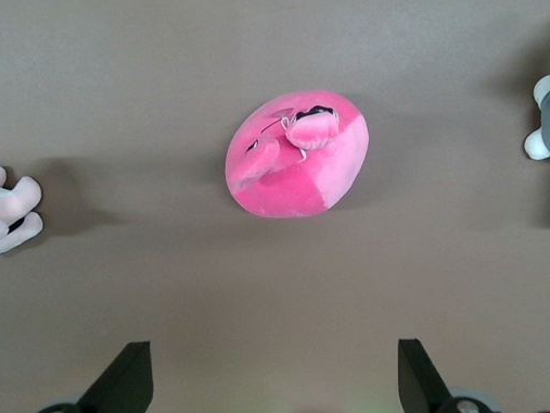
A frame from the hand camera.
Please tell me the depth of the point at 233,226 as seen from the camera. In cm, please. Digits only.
63.7
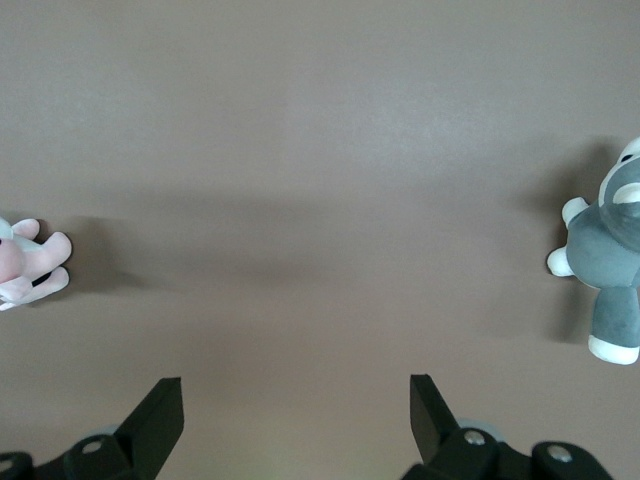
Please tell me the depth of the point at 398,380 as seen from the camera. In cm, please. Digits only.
60.2
